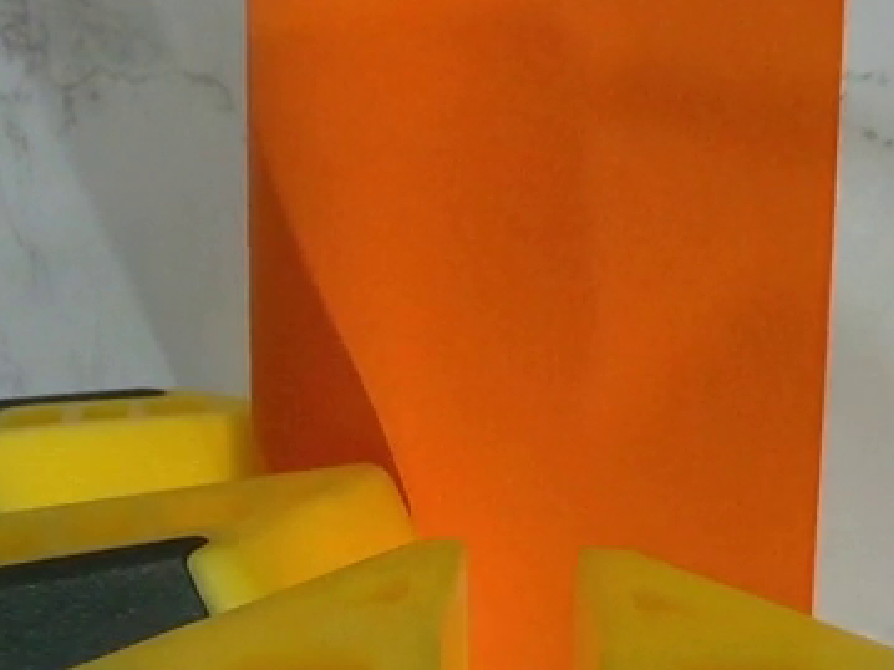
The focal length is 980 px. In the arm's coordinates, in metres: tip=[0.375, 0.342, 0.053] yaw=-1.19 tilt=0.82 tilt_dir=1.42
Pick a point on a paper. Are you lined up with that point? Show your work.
Paper: at (569, 158)
Where the gripper would land if lowered vertically: (727, 498)
Gap right in the image ≈ -0.023 m
Gap up in the image ≈ 0.042 m
Image right, in the arm's axes = (cos(yaw), sin(yaw)) = (cos(-1.19), sin(-1.19)) = (0.372, -0.928)
Image up, in the arm's axes = (-sin(yaw), cos(yaw)) = (0.928, 0.372)
Move = gap right * image right + gap up * image up = -0.023 * (0.372, -0.928) + 0.042 * (0.928, 0.372) = (0.030, 0.037) m
Goal = tip + move = (0.375, 0.342) + (0.030, 0.037) = (0.405, 0.379) m
Distance to move = sqrt(0.030^2 + 0.037^2) = 0.048 m
Lined up (within 0.02 m)? 0.048 >= 0.02, so no
